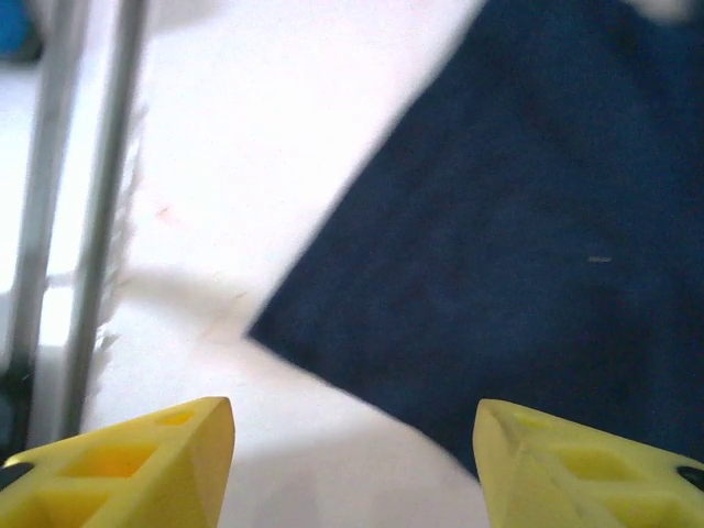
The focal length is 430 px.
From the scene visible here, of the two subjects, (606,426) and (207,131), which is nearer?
(207,131)

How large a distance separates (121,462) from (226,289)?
90mm

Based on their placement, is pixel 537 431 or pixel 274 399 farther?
pixel 274 399

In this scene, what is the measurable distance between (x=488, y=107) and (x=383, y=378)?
0.114m

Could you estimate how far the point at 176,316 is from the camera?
0.518 feet

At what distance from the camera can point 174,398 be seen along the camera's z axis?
0.537ft

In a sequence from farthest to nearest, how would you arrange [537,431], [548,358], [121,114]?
[548,358]
[121,114]
[537,431]

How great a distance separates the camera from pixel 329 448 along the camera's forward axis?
0.594ft

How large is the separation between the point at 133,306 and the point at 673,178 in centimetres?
22.2

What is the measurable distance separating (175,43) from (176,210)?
0.055 metres

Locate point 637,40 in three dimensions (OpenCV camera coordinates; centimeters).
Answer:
(11.3, -8.8, 16.9)

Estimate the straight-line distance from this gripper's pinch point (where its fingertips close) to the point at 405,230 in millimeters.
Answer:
89

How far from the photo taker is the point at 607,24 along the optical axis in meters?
0.166

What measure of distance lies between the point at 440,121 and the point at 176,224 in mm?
103

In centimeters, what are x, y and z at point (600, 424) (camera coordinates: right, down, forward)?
(12.0, 7.7, 20.6)

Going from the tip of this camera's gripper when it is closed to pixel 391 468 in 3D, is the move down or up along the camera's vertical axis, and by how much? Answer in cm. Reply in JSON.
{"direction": "down", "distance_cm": 5.6}

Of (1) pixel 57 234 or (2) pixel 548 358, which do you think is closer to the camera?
(1) pixel 57 234

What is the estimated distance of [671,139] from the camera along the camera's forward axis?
0.177 meters

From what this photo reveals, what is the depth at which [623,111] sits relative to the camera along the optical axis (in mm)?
172

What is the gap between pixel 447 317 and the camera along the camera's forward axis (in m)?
0.176

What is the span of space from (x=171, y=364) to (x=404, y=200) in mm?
107

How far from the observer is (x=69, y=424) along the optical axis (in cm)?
15.8

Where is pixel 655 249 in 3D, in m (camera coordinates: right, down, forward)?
(0.133, -0.007, 0.186)

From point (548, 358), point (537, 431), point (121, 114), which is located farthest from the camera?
point (548, 358)

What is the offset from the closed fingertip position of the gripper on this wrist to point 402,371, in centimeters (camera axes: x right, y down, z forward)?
(2.0, 1.0, 8.4)

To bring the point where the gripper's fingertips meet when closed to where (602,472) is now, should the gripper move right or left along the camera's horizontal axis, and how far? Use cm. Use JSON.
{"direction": "right", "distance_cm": 4.1}

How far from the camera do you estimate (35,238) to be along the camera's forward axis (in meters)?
0.143
